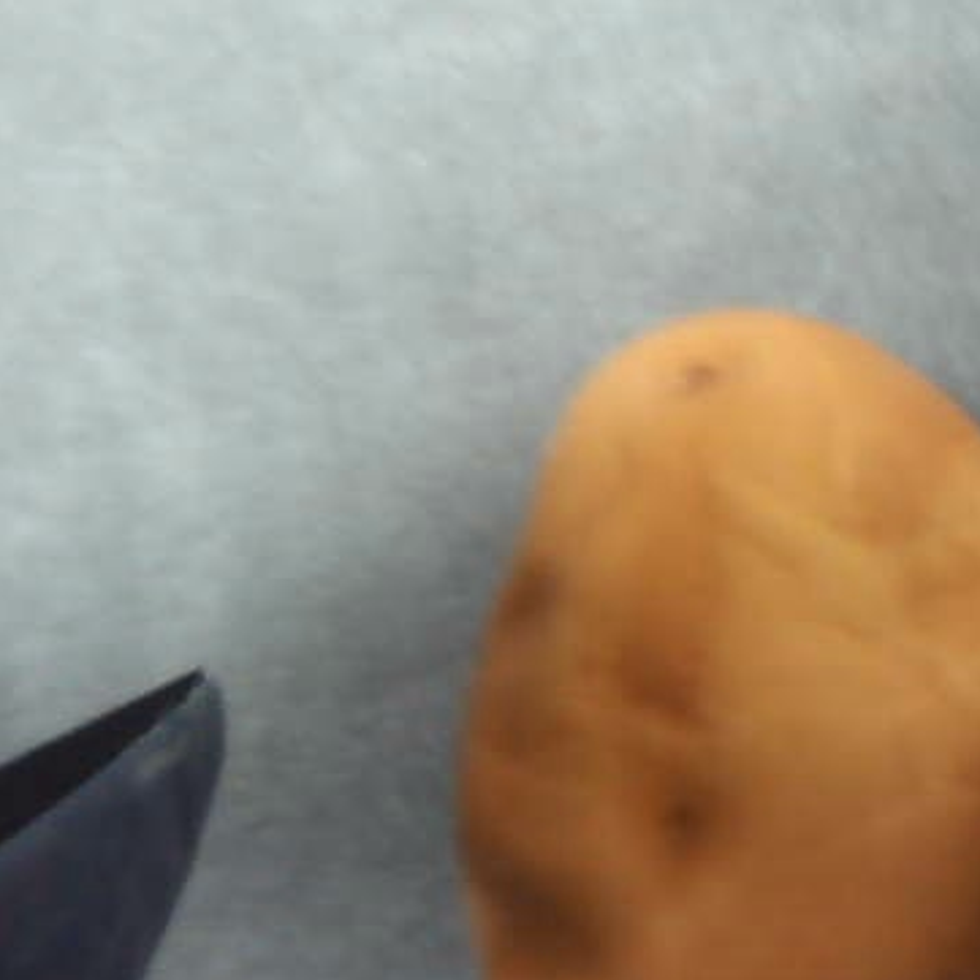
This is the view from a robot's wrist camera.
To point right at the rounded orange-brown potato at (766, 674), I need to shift 0.9 centimeters to the right and 1.8 centimeters up.
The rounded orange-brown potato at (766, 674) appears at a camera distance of 10.5 centimeters.
